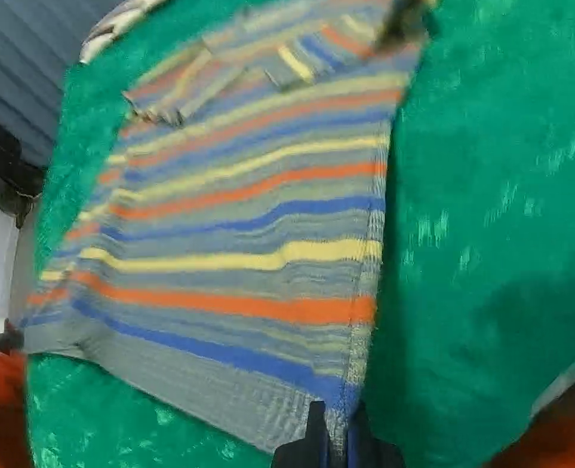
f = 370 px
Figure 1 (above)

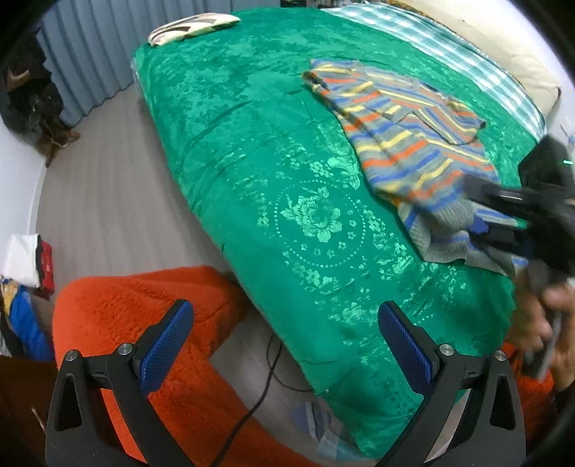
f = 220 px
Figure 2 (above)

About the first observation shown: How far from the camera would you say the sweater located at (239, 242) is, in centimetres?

about 23.6 cm

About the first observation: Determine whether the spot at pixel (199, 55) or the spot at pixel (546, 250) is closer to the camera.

the spot at pixel (546, 250)

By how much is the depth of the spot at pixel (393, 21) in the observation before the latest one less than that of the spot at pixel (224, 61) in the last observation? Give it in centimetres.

10.2 cm

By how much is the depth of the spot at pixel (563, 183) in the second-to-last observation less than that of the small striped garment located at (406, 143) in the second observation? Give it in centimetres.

11.3 cm

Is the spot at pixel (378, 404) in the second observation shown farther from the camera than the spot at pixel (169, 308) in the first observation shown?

nope

